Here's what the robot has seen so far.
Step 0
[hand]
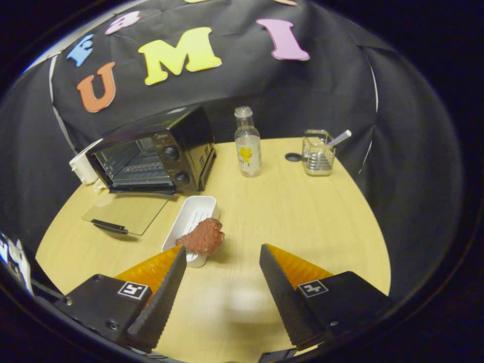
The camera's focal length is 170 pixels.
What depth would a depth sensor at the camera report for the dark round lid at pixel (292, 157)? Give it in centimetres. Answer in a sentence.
It's 48 cm away.
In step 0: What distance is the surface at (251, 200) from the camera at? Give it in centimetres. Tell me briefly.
Somewhere near 36 cm.
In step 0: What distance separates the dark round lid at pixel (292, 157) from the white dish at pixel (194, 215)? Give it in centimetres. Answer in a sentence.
I get 35 cm.
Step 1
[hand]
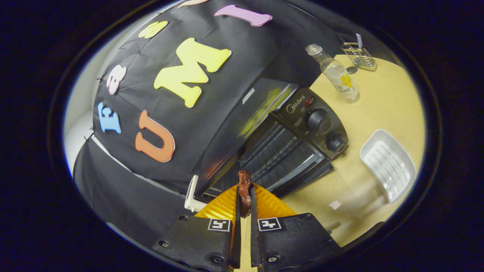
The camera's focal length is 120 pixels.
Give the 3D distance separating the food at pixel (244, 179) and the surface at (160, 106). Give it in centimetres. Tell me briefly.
Looks like 60 cm.
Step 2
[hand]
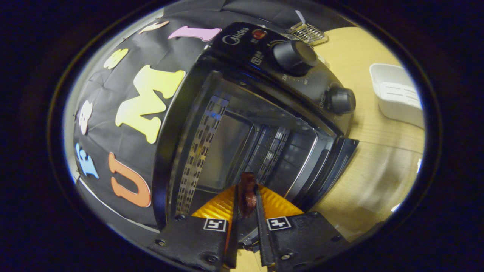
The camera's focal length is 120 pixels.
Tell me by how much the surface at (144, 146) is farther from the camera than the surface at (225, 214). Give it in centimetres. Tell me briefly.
Roughly 29 cm.
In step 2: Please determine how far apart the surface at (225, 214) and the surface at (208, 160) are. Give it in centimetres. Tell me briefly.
~37 cm
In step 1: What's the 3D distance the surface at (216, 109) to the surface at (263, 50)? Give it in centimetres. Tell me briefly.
Just about 38 cm.
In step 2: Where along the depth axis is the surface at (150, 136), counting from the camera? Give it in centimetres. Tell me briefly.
About 38 cm.
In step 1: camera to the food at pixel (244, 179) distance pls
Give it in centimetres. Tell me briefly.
Roughly 14 cm.
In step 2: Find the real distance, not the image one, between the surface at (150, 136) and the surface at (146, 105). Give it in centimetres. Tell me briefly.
Around 15 cm.
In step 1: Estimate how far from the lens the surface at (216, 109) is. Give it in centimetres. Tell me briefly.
Roughly 52 cm from the viewpoint.
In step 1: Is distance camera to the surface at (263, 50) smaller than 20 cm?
no
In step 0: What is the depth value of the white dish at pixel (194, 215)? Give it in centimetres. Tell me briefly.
Estimated at 31 cm.
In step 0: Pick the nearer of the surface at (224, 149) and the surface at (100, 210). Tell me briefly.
The surface at (100, 210), by the look of it.
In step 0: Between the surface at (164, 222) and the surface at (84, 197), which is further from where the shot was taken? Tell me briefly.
Looks like the surface at (84, 197).
